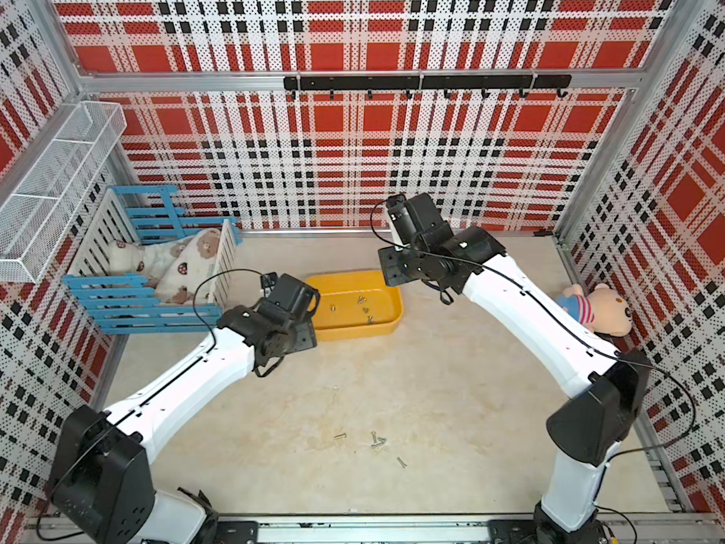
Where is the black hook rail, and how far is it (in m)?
(523, 82), 0.905 m
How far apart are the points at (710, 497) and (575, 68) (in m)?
0.87
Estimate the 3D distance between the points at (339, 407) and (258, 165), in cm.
63.7
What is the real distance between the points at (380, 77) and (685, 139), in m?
0.61
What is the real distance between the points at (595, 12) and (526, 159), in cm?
34.6
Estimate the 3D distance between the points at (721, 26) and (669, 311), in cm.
52.6
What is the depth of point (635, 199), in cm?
97.9
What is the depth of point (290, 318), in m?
0.64
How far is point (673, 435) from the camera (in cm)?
87.4
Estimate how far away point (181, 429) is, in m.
0.49
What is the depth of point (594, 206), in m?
1.14
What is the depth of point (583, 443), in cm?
49.0
